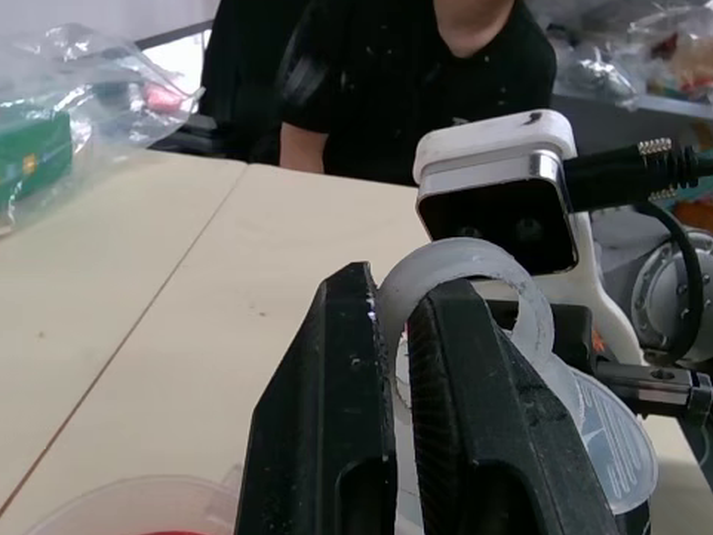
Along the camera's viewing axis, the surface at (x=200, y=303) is 17.4 inches out.
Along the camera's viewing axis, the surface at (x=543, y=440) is 2.5 inches out.
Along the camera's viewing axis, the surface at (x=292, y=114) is 35.4 inches out.
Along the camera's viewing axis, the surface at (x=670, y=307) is 10.0 inches out.
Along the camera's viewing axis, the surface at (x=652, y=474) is 5.1 inches out.
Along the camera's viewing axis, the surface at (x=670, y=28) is 55.0 inches out.
